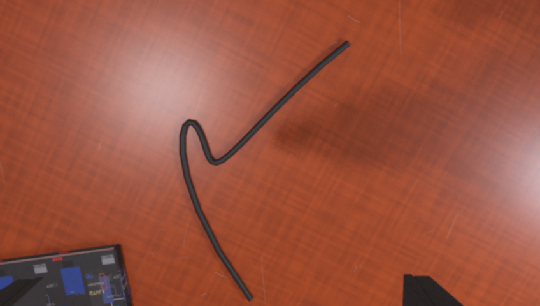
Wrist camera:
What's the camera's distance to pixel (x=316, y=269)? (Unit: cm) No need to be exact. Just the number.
38
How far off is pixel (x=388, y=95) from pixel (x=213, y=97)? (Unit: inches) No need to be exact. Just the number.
5
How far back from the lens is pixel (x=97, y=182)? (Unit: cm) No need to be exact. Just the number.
36
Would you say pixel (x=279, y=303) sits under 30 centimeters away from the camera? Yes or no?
no
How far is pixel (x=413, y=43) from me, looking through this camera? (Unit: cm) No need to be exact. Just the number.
35
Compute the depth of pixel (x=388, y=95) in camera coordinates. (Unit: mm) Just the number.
359
